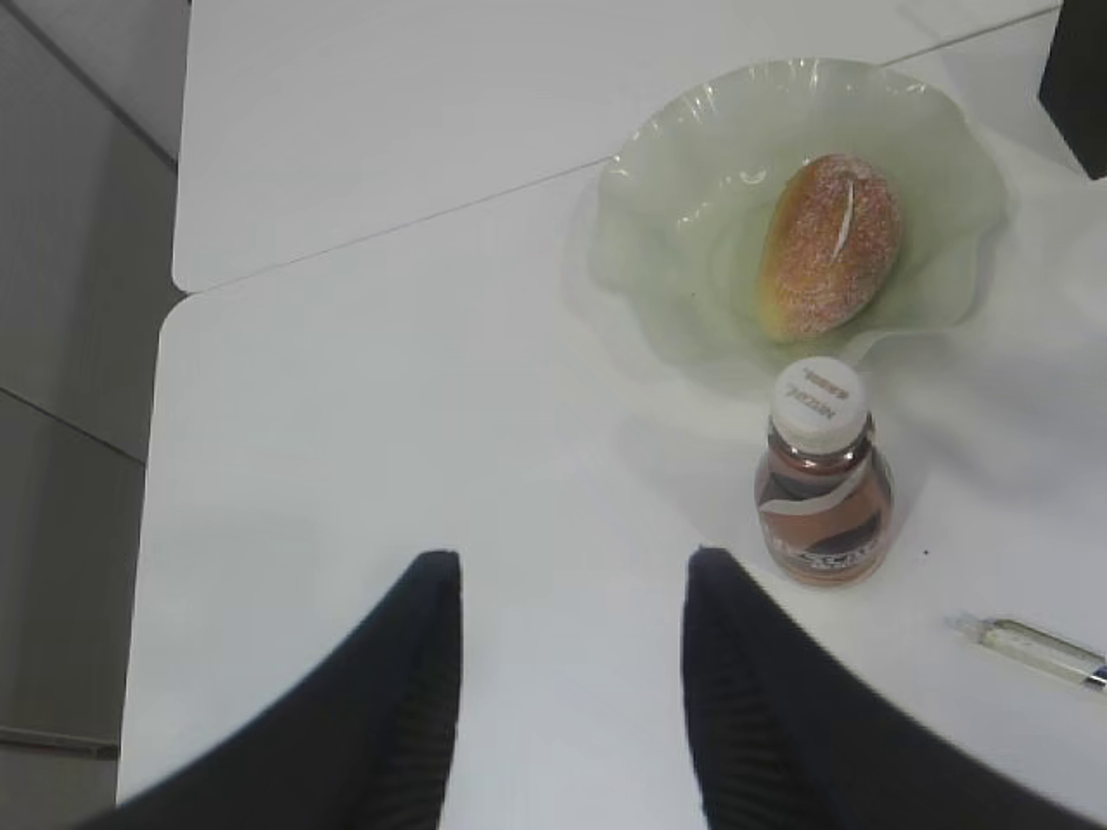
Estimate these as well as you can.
how long is the bread at column 832, row 242
In inches, please. Tell me briefly.
Looks like 4.0 inches.
Am I right that the bread at column 832, row 242 is wider than 1 inch? Return a boolean.
true
Jaw opening for the white cap at column 820, row 407, in inches? Tell me briefly.
1.2 inches, roughly.
How far off is the bread at column 832, row 242 from whoever took this picture, in inches? Tell me briefly.
Close to 17.3 inches.
